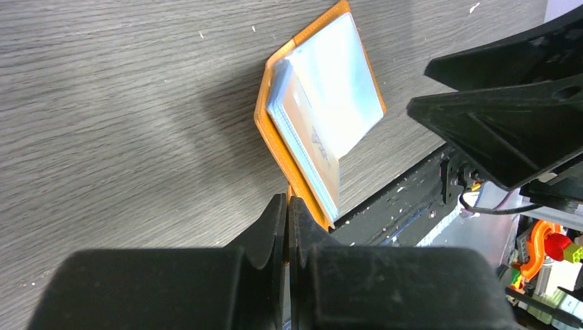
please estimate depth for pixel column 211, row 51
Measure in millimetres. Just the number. 171
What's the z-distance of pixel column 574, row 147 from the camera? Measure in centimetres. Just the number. 15.5
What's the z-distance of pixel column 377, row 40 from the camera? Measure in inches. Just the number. 10.1
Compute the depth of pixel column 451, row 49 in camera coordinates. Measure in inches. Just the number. 13.4
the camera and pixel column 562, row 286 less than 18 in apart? Nope.
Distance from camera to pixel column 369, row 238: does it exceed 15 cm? Yep.
